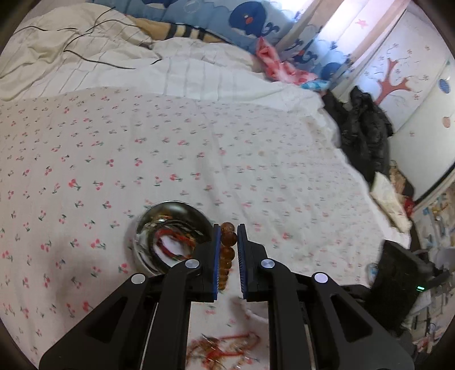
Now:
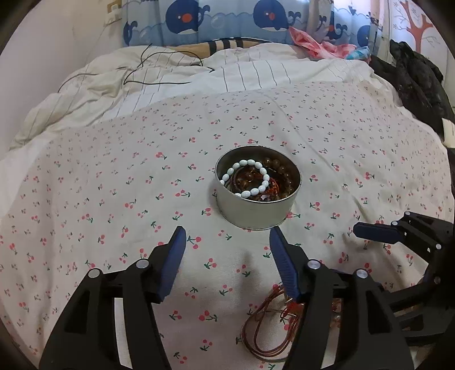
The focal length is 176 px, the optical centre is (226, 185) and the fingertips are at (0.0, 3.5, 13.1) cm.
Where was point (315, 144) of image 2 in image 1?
[241, 193]
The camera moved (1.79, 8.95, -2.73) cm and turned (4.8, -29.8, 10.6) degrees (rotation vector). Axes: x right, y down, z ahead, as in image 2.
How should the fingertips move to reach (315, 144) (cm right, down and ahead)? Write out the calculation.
Match in image 1: (241, 193)
Lens distortion: too large to triangulate
Depth by eye ≈ 27.2 cm
Right of the camera ≈ 15.6 cm
Down from the camera ≈ -7.1 cm
From the fingertips = (right, down, depth) - fingertips = (15.6, -7.1, 27.2) - (0.0, 3.5, 13.1) = (15.6, -10.6, 14.1) cm
Would closing now pinch that exact spot? no
